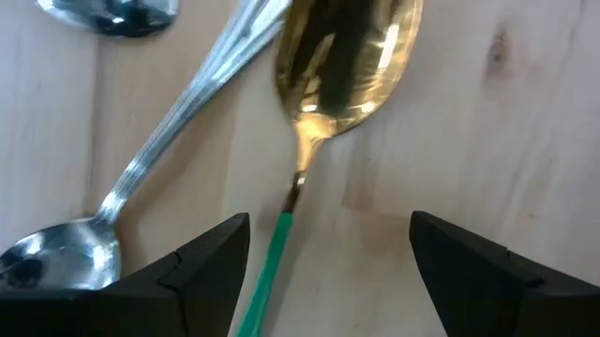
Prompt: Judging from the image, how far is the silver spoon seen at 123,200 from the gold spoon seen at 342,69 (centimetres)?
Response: 9.1 cm

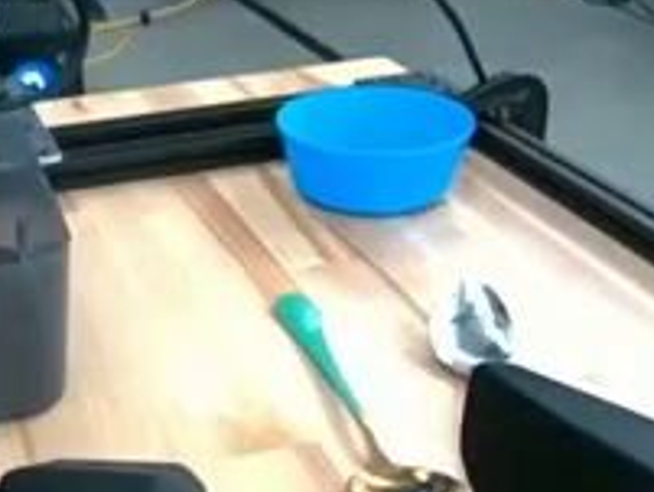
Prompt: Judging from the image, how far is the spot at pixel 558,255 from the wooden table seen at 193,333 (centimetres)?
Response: 21.2 cm

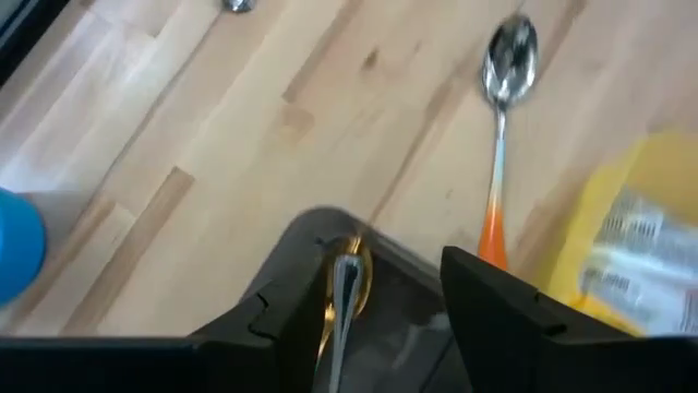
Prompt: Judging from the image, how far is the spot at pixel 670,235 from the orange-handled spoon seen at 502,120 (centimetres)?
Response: 13.1 cm

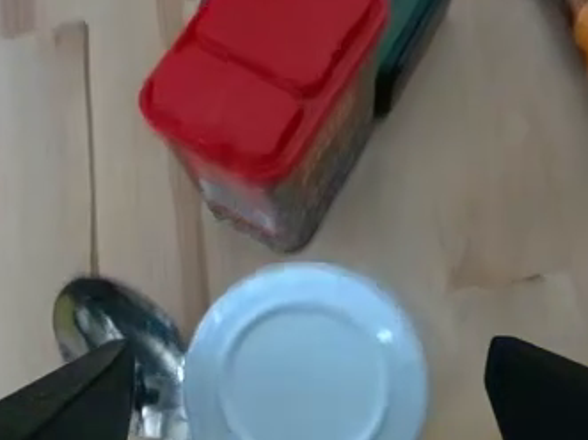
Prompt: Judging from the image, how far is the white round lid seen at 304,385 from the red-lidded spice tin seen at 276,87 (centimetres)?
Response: 7.9 cm

